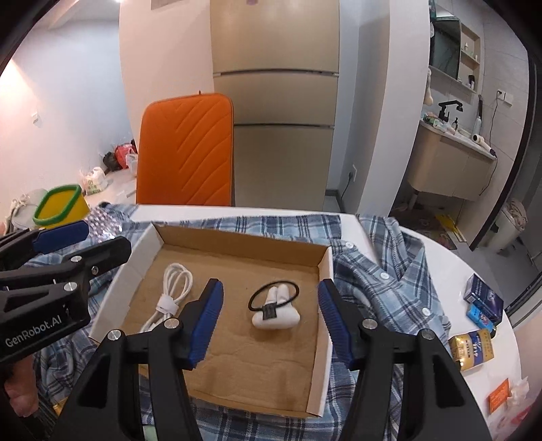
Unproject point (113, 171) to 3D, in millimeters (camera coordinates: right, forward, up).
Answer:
(-2175, 2188, 791)

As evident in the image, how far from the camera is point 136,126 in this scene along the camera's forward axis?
1265 mm

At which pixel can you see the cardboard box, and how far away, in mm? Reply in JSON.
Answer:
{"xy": [308, 296], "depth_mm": 230}

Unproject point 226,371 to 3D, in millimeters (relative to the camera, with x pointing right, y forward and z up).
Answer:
(-44, 168, -142)

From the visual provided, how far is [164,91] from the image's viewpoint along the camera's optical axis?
1.092 meters

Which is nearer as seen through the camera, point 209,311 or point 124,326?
point 209,311

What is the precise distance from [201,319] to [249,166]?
950mm

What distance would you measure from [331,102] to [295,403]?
935mm

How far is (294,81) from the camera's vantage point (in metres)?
0.678

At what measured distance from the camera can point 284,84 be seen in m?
0.690

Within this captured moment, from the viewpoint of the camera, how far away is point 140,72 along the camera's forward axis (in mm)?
957

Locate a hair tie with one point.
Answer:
(273, 298)

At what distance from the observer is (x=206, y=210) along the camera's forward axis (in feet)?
1.177

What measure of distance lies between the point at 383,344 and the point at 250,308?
6.92 inches

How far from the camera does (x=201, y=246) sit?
0.885 feet

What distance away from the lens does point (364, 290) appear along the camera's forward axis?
0.206m

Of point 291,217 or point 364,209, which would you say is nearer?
point 291,217

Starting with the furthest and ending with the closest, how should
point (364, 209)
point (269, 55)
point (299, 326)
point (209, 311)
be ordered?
point (364, 209)
point (269, 55)
point (299, 326)
point (209, 311)

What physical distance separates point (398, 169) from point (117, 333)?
1256mm
